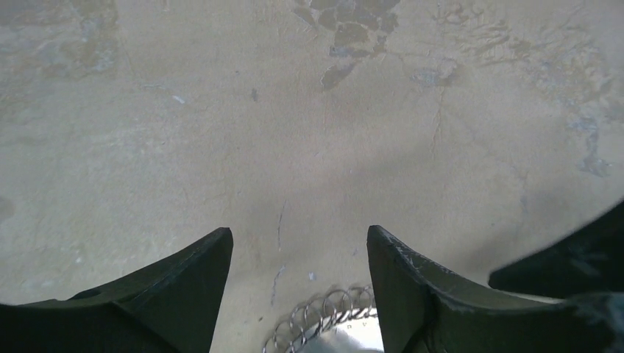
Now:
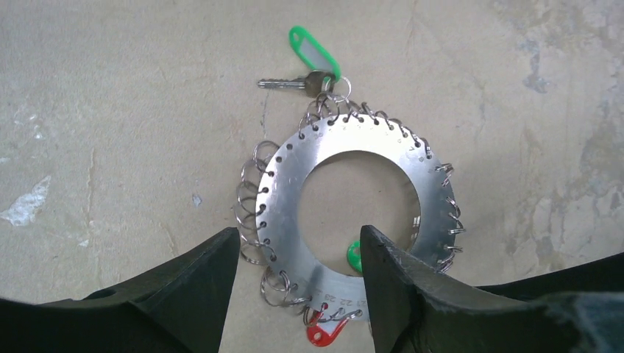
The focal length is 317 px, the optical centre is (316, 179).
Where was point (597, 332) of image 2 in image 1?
on the gripper
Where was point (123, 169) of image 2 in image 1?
hidden
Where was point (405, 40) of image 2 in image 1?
[432, 135]
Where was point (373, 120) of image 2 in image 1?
hidden
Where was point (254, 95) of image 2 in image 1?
[270, 207]
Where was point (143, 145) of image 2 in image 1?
hidden
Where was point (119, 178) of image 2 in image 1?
hidden
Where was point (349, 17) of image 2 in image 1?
[370, 118]
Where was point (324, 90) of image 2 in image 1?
moved
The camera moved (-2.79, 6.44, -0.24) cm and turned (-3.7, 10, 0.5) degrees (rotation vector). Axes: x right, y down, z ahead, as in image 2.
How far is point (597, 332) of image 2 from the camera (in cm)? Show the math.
In image 1: it moves with the camera, so can't triangulate
Estimated depth ~ 3.0 cm
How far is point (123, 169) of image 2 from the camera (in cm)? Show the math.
In image 1: hidden, so can't triangulate
Estimated depth ~ 18.6 cm
